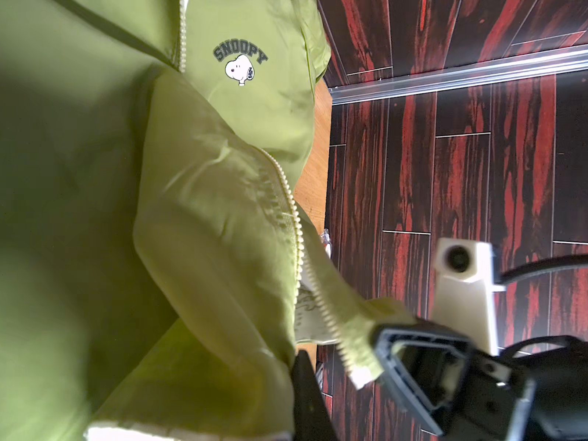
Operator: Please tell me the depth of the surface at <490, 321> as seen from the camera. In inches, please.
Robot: About 7.8in from the camera.
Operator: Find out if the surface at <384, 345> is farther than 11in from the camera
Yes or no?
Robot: no
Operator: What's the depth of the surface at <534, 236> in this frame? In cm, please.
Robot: Approximately 54.4cm.
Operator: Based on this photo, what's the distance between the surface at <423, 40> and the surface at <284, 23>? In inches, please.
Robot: I get 14.8in.
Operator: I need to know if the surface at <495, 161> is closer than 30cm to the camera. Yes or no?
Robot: no
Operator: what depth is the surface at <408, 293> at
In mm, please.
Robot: Around 630mm.
